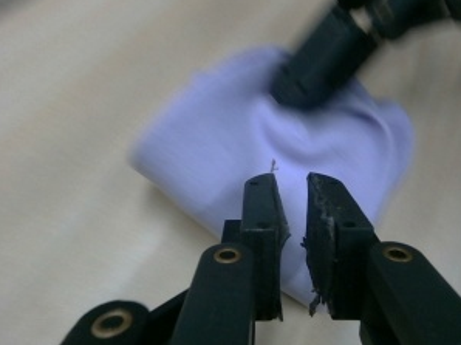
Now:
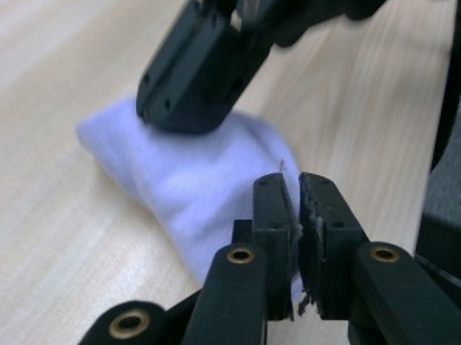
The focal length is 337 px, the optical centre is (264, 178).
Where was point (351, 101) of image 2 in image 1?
[427, 77]
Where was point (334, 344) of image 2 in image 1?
hidden
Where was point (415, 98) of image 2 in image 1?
out of view
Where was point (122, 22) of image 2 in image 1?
out of view
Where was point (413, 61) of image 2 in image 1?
out of view
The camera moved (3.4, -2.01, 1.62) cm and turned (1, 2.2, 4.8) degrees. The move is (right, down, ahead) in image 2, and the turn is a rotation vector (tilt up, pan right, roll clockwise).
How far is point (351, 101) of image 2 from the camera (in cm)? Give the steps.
In image 1: (427, 77)
Lens distortion: small
With the camera's turn undone = (427, 77) rotated by (-1, -2.2, -4.8) degrees = (402, 73)
Shift in x = 402 - 351 = 51 px
Pixels from centre = 402 - 264 = 138 px
Depth = (focal length * move right - pixels from centre * move ahead) / shift = (337 * 3.4 - 138 * 1.62) / 51 = (1145.8 - 223.56) / 51 = 922.24 / 51 = 18.1 cm
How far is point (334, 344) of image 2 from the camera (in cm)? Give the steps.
In image 1: hidden, so can't triangulate
Depth by eye ≈ 11.5 cm
